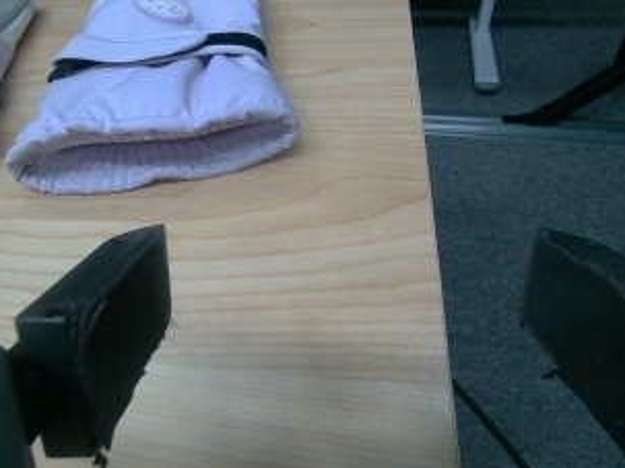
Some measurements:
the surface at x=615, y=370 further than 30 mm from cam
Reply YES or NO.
YES.
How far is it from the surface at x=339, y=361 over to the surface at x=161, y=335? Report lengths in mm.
Around 58 mm.
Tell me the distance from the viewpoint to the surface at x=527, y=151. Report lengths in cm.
Around 118.5 cm.
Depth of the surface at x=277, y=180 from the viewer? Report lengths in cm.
Around 18.7 cm.
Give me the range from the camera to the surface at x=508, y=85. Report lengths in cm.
Around 140.9 cm.
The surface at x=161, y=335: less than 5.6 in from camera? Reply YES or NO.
YES.
